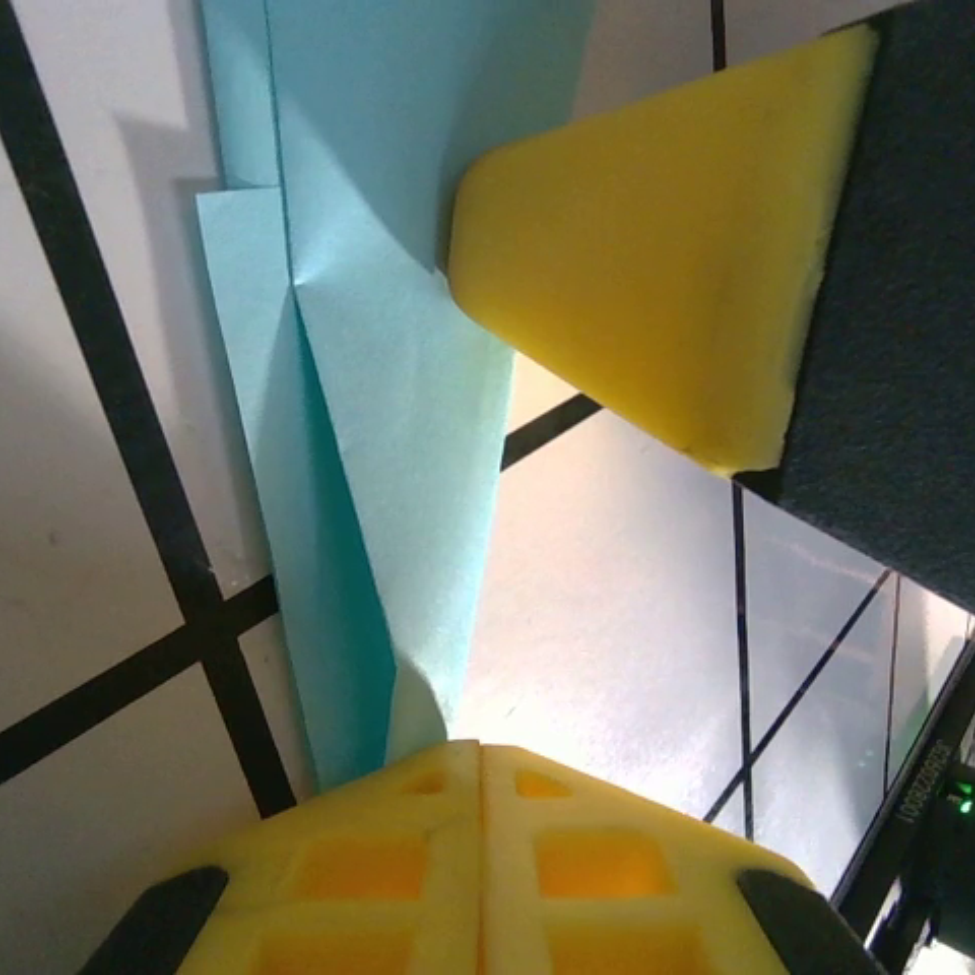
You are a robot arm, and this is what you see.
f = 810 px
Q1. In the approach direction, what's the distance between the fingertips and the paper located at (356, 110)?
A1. 13 mm

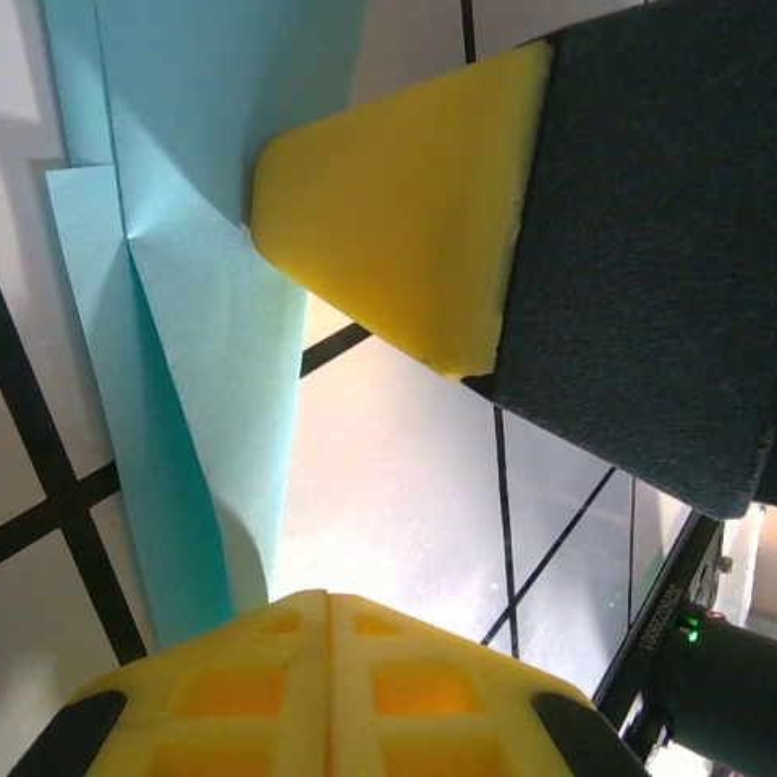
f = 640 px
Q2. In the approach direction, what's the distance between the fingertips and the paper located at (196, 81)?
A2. 19 mm

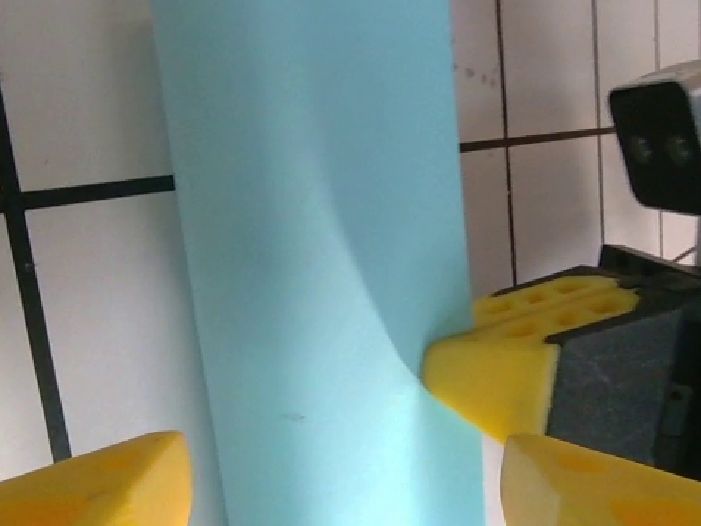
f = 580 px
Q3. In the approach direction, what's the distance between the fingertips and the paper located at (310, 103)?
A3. 68 mm

